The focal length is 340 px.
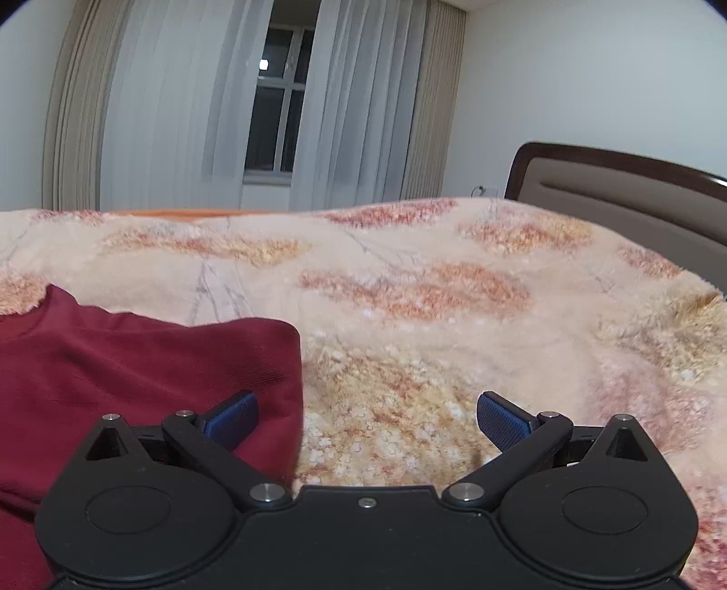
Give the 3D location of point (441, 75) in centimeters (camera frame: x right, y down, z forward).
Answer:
(60.4, -197.0, 227.0)

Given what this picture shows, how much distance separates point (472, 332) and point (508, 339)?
1.20 inches

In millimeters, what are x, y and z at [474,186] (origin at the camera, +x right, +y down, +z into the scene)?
(768, -915, 2273)

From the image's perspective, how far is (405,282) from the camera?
0.361m

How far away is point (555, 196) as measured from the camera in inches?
55.17

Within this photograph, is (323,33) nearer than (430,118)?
Yes

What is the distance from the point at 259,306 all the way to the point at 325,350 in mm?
80

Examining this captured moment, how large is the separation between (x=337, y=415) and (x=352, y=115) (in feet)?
8.615

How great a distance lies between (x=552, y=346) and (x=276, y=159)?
3.232 metres

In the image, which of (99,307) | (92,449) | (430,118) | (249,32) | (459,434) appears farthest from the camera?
(430,118)

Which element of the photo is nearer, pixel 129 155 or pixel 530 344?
pixel 530 344

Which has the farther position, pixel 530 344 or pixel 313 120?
pixel 313 120

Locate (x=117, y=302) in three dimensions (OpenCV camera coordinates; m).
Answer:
(-0.214, -0.008, 0.231)

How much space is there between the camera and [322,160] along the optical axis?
7.723 feet

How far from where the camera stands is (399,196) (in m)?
2.663

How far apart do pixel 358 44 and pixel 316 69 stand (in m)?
0.408

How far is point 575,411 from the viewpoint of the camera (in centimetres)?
18.1

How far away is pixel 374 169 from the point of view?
2.517m

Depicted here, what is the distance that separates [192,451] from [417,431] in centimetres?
11.4

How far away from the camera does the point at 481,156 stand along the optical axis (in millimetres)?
2173

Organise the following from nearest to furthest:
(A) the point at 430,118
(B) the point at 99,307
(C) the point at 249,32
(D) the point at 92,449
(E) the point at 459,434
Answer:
1. (D) the point at 92,449
2. (E) the point at 459,434
3. (B) the point at 99,307
4. (C) the point at 249,32
5. (A) the point at 430,118

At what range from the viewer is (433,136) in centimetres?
249.2

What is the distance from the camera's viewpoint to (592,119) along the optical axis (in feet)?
4.062
